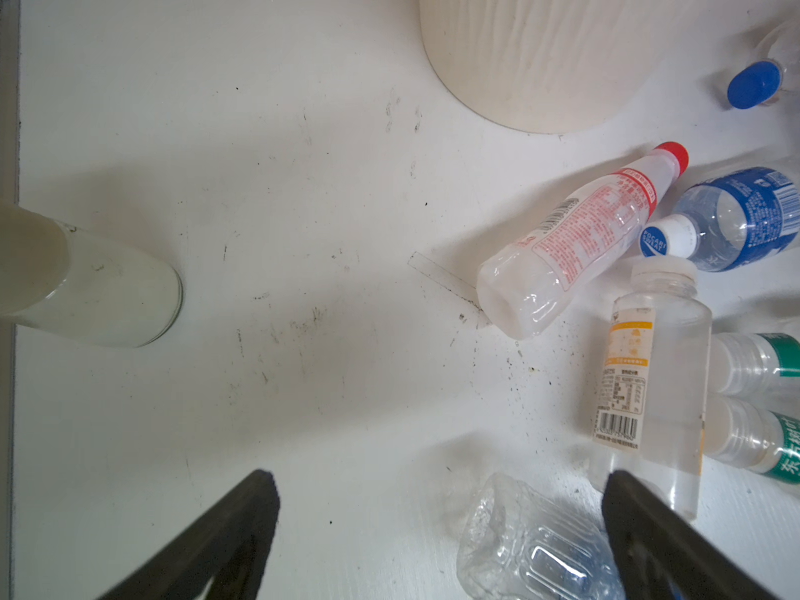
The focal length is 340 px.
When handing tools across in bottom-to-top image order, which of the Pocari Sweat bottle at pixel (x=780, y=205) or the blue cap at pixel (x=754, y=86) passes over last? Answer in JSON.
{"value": "the blue cap"}

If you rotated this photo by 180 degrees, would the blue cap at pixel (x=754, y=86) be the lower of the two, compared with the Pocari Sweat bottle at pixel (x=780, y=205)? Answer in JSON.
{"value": "yes"}

